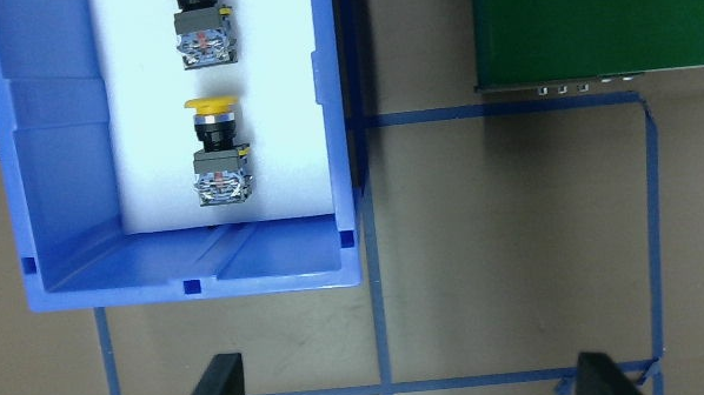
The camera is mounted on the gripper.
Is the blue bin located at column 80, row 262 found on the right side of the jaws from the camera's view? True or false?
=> False.
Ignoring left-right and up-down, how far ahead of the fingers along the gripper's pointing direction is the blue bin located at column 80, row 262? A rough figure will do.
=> Approximately 8in.
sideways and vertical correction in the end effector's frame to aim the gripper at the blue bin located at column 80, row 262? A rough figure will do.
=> 8in to the left / 1in down.
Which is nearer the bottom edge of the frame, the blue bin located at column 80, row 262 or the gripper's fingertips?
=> The gripper's fingertips.
